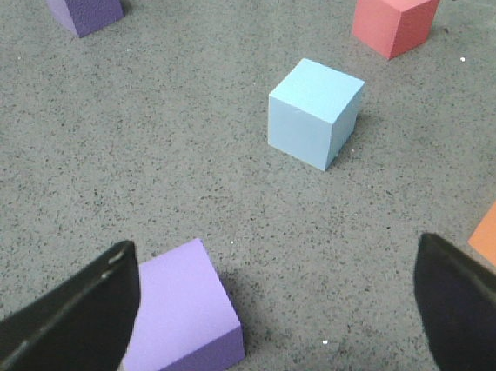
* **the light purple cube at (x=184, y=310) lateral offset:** 5 cm left
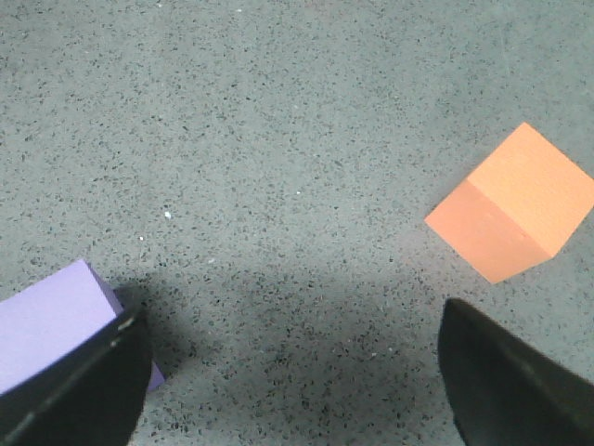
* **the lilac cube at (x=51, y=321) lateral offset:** 11 cm left
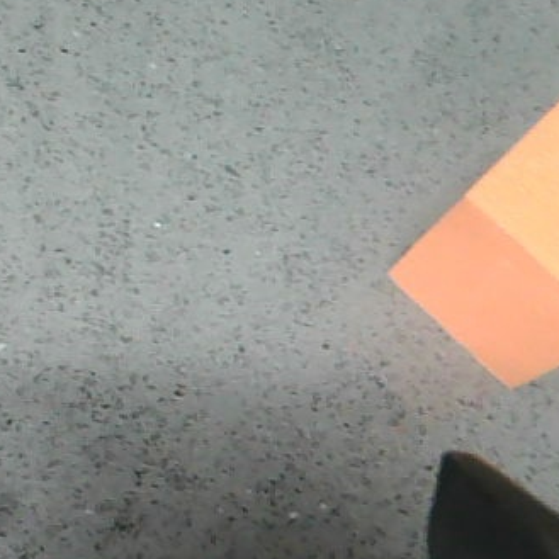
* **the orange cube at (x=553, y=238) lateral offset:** 11 cm right
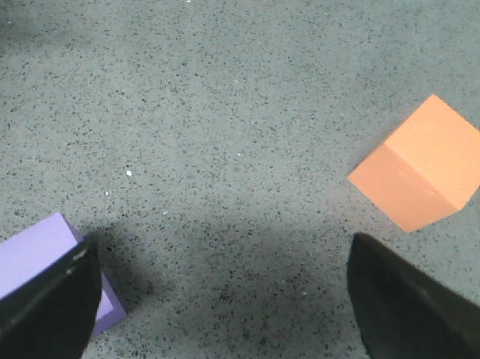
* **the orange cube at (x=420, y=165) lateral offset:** 12 cm right
